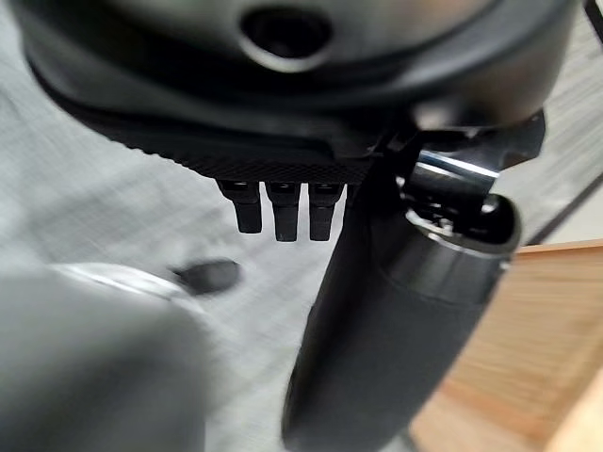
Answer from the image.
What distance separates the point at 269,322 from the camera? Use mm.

613mm

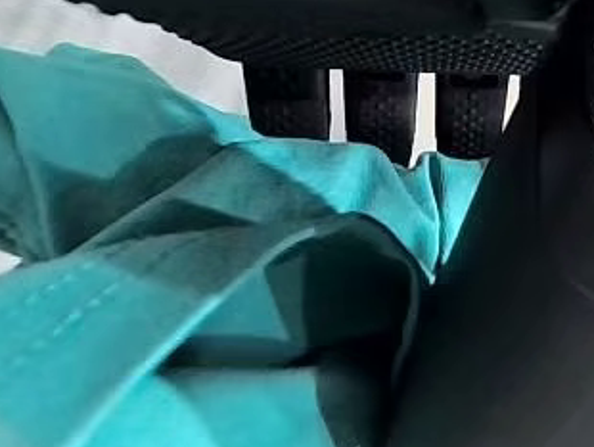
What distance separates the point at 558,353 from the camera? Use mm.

68mm

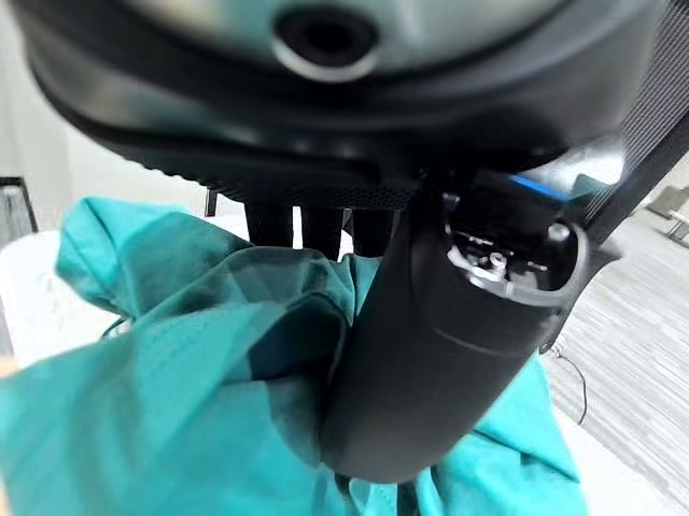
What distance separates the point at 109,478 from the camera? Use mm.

60mm

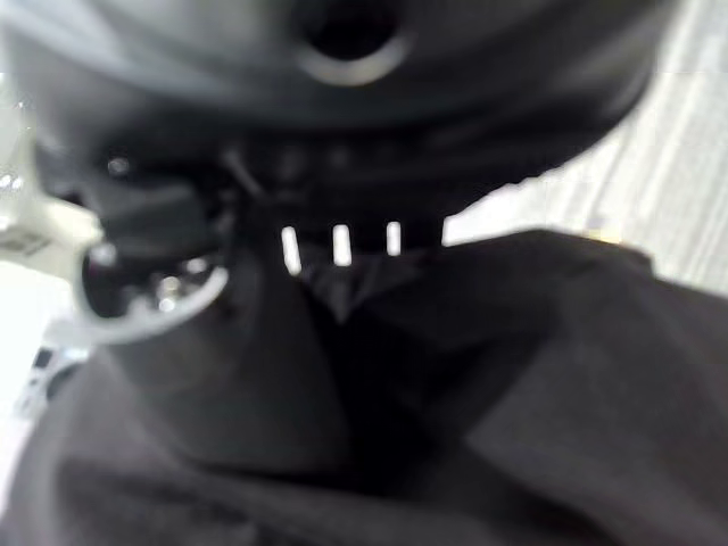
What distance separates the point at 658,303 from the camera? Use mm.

85mm

